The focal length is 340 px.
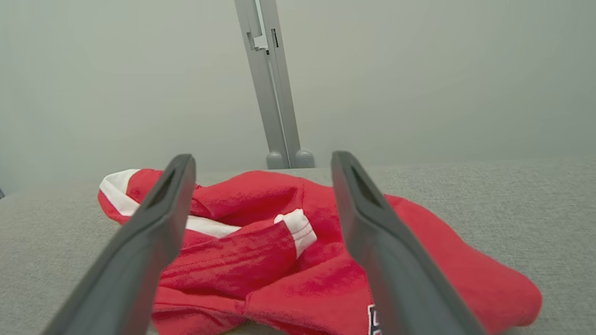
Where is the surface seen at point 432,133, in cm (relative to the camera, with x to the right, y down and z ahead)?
(25.0, -6.5, 67.9)

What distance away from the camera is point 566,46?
1.849 ft

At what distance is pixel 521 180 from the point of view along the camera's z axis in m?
0.357

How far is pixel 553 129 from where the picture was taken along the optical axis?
2.083 ft

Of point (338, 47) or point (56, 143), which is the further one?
point (56, 143)

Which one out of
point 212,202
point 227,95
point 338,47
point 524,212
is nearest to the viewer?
point 212,202

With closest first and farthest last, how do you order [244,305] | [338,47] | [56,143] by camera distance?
[244,305], [338,47], [56,143]

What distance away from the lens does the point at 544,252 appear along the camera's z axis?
0.893 feet

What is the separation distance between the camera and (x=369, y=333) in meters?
0.192

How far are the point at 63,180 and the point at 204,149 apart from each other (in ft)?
1.695

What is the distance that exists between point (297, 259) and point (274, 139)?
0.523 meters

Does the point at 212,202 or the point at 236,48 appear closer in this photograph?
the point at 212,202

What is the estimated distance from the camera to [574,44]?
1.840 feet

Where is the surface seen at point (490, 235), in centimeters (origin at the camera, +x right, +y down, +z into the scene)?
(14.9, 5.2, 29.3)

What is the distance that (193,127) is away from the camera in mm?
770

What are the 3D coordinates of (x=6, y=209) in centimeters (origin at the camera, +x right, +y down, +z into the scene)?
(-44.3, 6.7, 46.7)

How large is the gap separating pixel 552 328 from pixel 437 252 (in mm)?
74

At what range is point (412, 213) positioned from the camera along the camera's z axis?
0.840 ft

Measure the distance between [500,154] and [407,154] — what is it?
15.9 cm

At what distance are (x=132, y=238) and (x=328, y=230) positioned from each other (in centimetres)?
18.8

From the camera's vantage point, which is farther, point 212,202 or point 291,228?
point 212,202

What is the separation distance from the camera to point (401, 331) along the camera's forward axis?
70 mm

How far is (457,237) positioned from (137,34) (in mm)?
703
